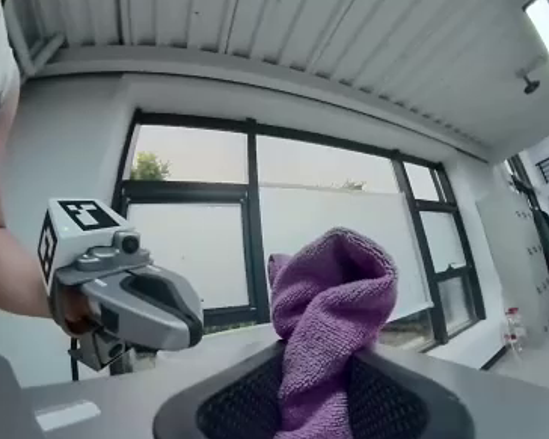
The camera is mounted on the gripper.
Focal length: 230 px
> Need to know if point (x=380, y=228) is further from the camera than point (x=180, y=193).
Yes.
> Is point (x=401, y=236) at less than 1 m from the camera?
No.
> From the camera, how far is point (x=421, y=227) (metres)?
2.0 m.
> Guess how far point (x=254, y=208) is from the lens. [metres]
1.6 m.
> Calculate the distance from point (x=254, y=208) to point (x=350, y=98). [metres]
1.3 m.
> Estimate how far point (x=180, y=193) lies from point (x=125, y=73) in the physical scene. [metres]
1.0 m.
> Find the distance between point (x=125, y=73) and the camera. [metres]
1.4 m.
